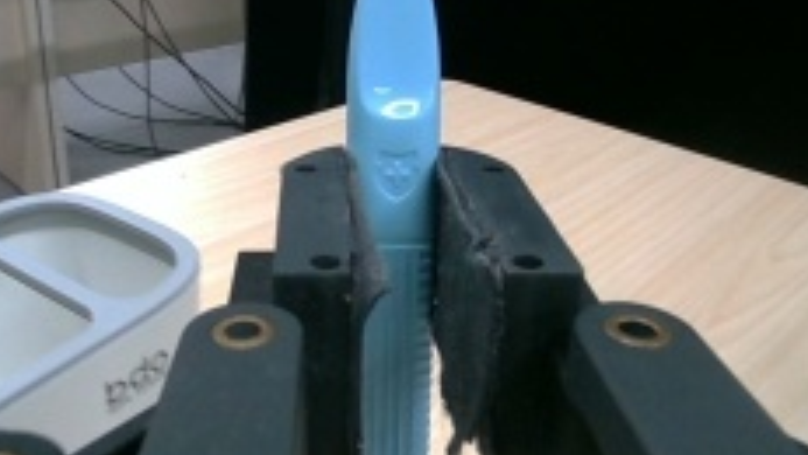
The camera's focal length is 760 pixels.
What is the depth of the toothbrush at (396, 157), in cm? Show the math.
Real size ≈ 1.1 cm
Edges: (350, 157), (434, 157)
Size in pixels = 434 − 350 = 84 px
Depth = focal length × real size ÷ size in pixels = 760 × 1.1 ÷ 84 = 10.0 cm
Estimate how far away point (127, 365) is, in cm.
18.1
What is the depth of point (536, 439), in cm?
7.8
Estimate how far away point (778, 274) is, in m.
0.420
